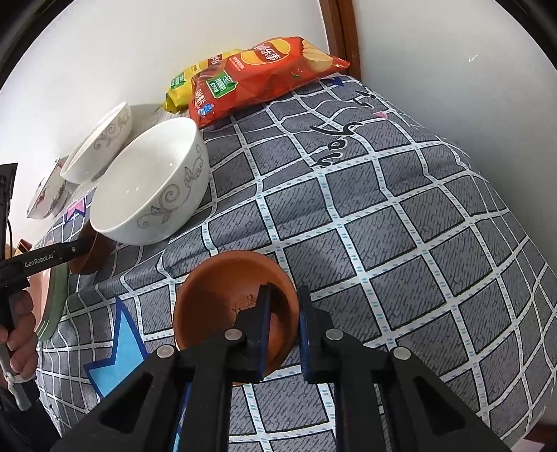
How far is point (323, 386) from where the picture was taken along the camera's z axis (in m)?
0.094

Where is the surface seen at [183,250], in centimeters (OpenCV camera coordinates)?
(-6.8, 1.7, 14.7)

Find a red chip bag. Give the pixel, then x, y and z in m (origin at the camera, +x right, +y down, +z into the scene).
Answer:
[262, 76], at (-0.019, -0.169, 0.207)

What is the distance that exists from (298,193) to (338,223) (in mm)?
32

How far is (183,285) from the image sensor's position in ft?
0.385

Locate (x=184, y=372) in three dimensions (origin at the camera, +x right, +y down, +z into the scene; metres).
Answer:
(-0.034, 0.051, 0.060)

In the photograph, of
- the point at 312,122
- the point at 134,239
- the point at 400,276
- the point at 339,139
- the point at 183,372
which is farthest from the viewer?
the point at 312,122

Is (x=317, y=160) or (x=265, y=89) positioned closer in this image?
(x=317, y=160)

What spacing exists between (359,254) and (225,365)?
3.89 inches

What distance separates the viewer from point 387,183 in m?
0.145

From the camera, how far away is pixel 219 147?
0.208m

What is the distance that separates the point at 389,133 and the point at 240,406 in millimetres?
220

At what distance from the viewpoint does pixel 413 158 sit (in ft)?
0.467

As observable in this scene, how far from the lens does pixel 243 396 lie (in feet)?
0.327

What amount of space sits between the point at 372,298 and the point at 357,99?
0.223m

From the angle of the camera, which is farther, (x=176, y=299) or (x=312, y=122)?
(x=312, y=122)

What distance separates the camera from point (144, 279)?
14.6 cm

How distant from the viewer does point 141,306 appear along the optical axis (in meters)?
0.147
